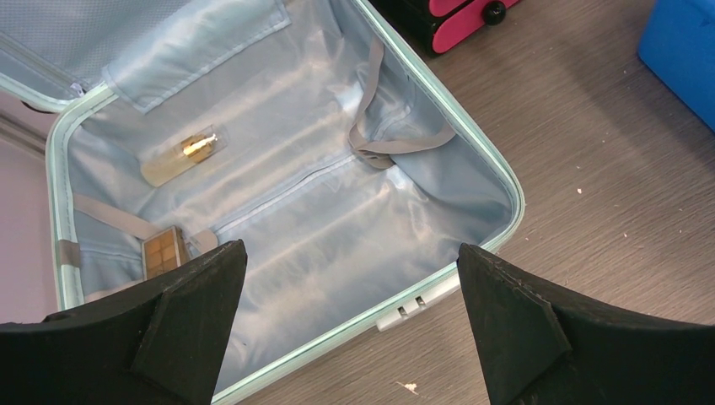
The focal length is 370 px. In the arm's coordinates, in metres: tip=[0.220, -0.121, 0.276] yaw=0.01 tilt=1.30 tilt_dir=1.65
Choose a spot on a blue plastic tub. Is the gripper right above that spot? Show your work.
Blue plastic tub: pixel (676, 50)
Going straight down, the gripper lands at: (396, 304)
Offset right in the image ≈ 0.302 m
Offset up in the image ≈ 0.259 m
Image right, in the arm's axes = (cos(yaw), sin(yaw)) = (cos(0.01), sin(0.01)) = (1.000, 0.010)
Image up, in the arm's axes = (-sin(yaw), cos(yaw)) = (-0.010, 1.000)
Move = offset right × image right + offset up × image up = 0.302 × (1.000, 0.010) + 0.259 × (-0.010, 1.000) = (0.299, 0.262) m
Goal = tip + move = (0.220, -0.121) + (0.299, 0.262) = (0.519, 0.141) m
Distance to move = √(0.299² + 0.262²) = 0.398 m
Lined up (within 0.02 m)? 0.398 ≥ 0.02, so no
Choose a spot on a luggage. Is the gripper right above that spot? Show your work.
Luggage: pixel (259, 122)
Going straight down, the gripper lands at: (396, 304)
Offset right in the image ≈ -0.198 m
Offset up in the image ≈ 0.278 m
Image right, in the arm's axes = (cos(yaw), sin(yaw)) = (cos(0.01), sin(0.01)) = (1.000, 0.010)
Image up, in the arm's axes = (-sin(yaw), cos(yaw)) = (-0.010, 1.000)
Move = offset right × image right + offset up × image up = -0.198 × (1.000, 0.010) + 0.278 × (-0.010, 1.000) = (-0.201, 0.276) m
Goal = tip + move = (0.220, -0.121) + (-0.201, 0.276) = (0.019, 0.155) m
Distance to move = √((-0.201)² + 0.276²) = 0.341 m
Lined up (within 0.02 m)? 0.341 ≥ 0.02, so no
